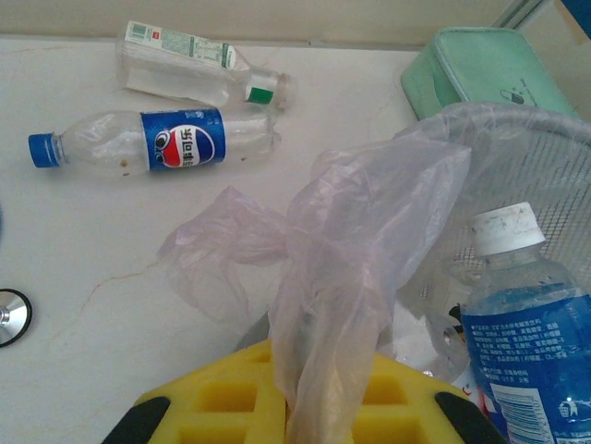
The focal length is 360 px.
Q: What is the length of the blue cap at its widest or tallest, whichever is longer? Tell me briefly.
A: 1.1 in.
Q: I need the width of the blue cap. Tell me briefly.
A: About 0.8 in.
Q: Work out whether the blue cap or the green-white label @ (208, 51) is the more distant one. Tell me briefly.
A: The green-white label is further.
